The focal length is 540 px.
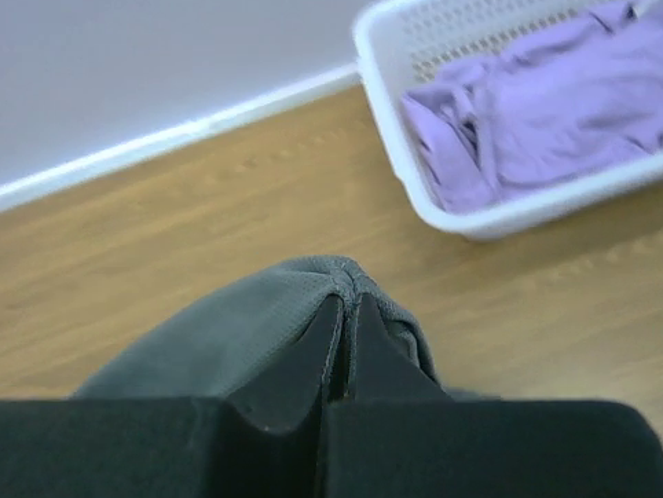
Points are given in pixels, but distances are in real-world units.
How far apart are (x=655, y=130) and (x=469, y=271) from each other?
20.6cm

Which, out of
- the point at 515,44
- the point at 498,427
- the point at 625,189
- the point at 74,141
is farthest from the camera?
the point at 74,141

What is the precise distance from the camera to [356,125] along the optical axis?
583 mm

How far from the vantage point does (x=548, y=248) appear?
0.459 metres

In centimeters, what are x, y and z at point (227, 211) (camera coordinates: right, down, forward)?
(-10.9, -4.0, 58.0)

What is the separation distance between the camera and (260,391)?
0.277 feet

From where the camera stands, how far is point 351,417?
34mm

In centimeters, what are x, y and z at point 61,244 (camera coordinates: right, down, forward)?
(-30.1, -0.6, 62.5)

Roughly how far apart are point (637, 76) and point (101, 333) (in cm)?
56.3

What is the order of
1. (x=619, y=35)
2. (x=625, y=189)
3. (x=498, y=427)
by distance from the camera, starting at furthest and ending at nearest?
(x=619, y=35)
(x=625, y=189)
(x=498, y=427)

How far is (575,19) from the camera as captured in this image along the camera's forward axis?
1.681 feet

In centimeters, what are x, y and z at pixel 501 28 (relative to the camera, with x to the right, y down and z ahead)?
(17.3, -22.5, 53.2)

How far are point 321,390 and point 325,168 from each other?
495mm

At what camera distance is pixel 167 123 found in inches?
25.94

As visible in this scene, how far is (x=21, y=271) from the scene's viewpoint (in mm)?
624

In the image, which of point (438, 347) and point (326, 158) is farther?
point (326, 158)

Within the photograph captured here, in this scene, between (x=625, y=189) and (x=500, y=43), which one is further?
(x=500, y=43)

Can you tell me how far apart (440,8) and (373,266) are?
25.8cm

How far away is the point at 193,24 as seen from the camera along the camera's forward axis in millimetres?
553

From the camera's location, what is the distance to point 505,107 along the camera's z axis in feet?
1.631

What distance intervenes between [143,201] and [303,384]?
577 mm

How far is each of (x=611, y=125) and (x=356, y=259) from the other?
0.260 meters
